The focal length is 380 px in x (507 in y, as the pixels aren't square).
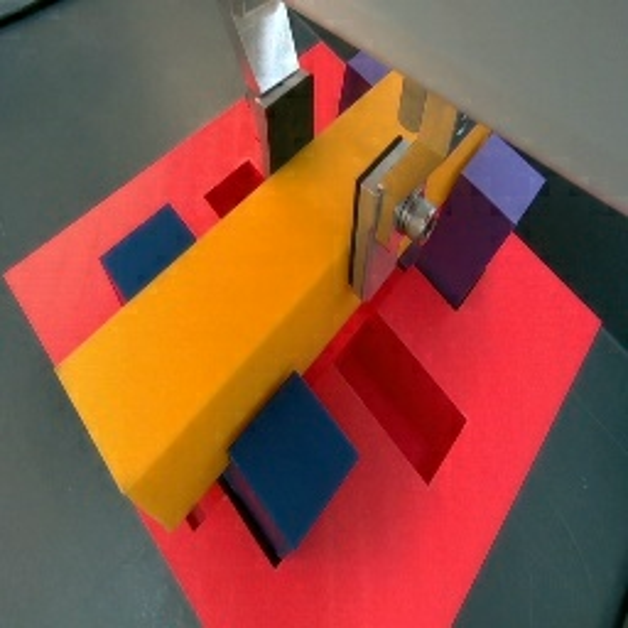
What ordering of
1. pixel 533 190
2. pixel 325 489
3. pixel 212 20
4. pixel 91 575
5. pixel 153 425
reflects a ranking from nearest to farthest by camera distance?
pixel 153 425 < pixel 325 489 < pixel 533 190 < pixel 91 575 < pixel 212 20

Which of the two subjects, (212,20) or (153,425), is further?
(212,20)

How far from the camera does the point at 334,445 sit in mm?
122

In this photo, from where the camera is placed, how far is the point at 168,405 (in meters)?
0.098

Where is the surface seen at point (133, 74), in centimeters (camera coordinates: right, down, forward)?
(-14.5, -15.0, 31.8)

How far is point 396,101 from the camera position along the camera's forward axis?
0.158 metres

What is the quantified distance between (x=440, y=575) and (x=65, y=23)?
41.8 centimetres

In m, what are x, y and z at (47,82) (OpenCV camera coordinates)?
(-0.208, -0.140, 0.304)

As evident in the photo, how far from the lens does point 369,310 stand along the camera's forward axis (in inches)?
8.48

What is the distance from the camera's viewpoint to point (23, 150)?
278 millimetres

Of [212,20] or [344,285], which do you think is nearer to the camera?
[344,285]

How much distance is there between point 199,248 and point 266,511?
0.064 m

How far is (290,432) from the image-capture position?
0.122 m

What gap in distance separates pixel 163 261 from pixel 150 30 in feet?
0.935

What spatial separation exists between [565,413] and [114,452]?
0.278 m

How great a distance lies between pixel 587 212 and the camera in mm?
257

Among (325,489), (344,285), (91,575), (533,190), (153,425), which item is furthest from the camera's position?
(91,575)

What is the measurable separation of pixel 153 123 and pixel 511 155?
257 mm

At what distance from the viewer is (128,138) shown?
29.4 centimetres

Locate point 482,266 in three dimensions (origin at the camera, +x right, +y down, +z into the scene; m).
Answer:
(0.085, -0.017, 0.185)

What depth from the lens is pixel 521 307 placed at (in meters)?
0.215

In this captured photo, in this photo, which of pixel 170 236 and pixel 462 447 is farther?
pixel 462 447

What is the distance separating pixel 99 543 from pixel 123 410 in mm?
139
